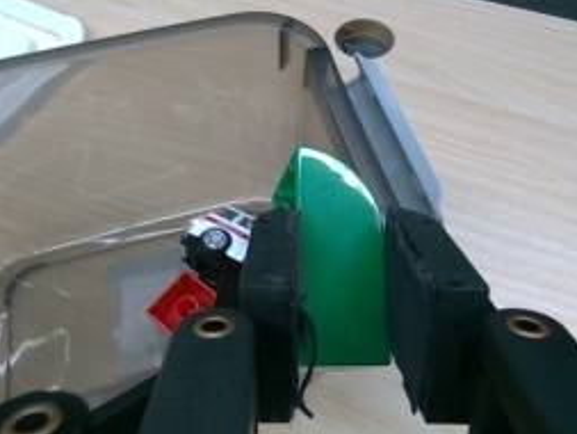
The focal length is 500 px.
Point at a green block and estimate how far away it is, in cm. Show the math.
Pixel: (320, 188)
Opposite edges: (311, 150), (370, 364)
Apparent span = √((370 − 311)² + (364 − 150)²) = 222 px
True span ≈ 5.1 cm
Depth = focal length × true span ÷ apparent span = 500 × 5.1 ÷ 222 = 11.5 cm
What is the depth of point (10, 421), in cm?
5.7
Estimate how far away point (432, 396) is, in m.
0.080
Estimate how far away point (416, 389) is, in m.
0.083
